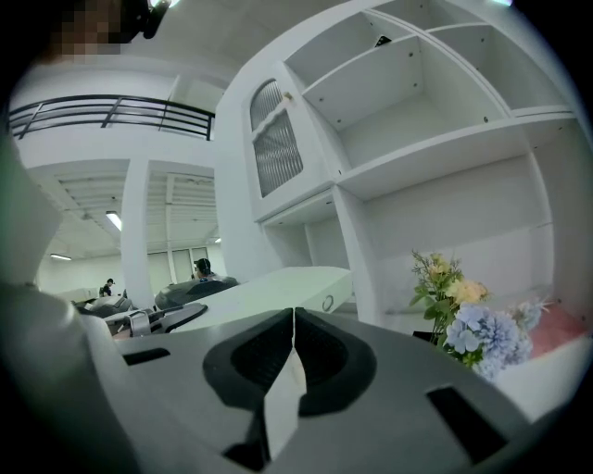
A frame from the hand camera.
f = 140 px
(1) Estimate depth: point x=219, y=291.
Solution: 63.6 cm.
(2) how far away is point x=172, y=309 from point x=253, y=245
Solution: 74.4 cm.
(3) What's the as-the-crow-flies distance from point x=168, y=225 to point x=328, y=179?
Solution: 375.0 cm.
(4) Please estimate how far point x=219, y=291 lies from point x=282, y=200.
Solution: 58.0 cm.
